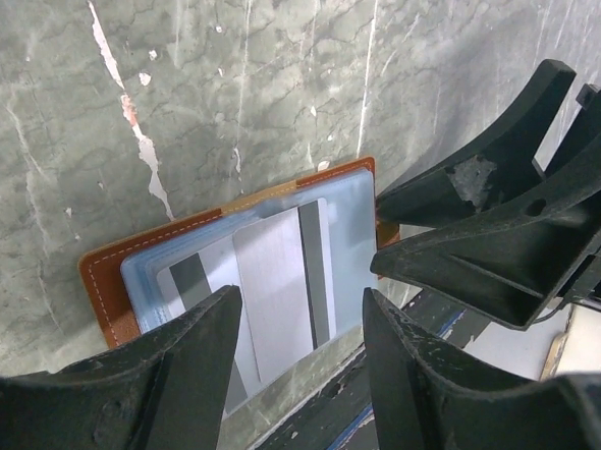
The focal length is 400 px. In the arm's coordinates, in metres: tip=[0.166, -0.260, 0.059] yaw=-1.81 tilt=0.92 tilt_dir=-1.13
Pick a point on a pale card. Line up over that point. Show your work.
Pale card: at (282, 295)
Where the gripper would land: (251, 266)
Gap right in the picture ≈ 0.016 m
Gap up in the picture ≈ -0.021 m
Picture right, in the arm's axes = (cos(yaw), sin(yaw)) = (cos(-1.81), sin(-1.81)) = (-0.237, -0.972)
Picture up, in the arm's axes = (-sin(yaw), cos(yaw)) = (0.972, -0.237)
Move = gap right × picture right + gap up × picture up = 0.016 × (-0.237, -0.972) + (-0.021) × (0.972, -0.237) = (-0.024, -0.011) m
Target = tip + move = (0.166, -0.260) + (-0.024, -0.011) = (0.142, -0.271) m
Distance to move = √((-0.024)² + (-0.011)²) = 0.026 m
Lined up before the move (within 0.02 m)? 0.026 ≥ 0.02, so no
